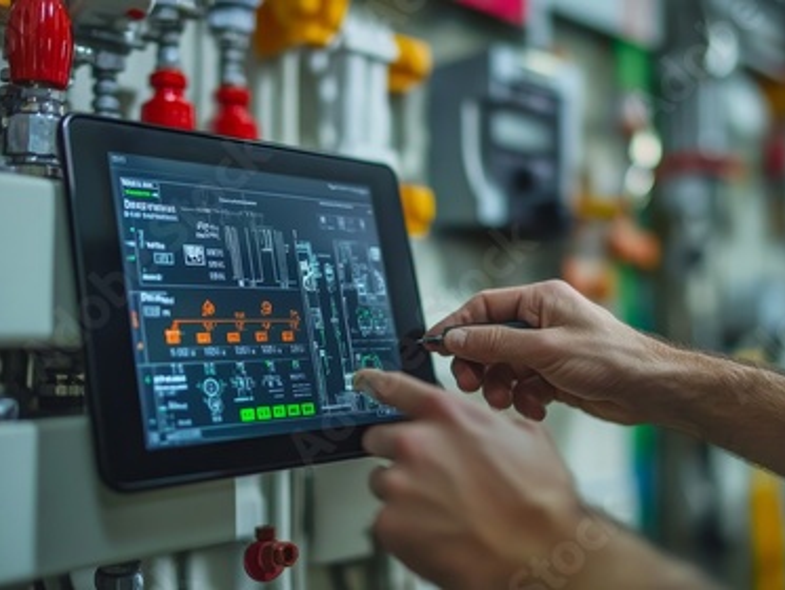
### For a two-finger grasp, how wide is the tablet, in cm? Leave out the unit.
24.0

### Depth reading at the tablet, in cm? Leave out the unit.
71.6

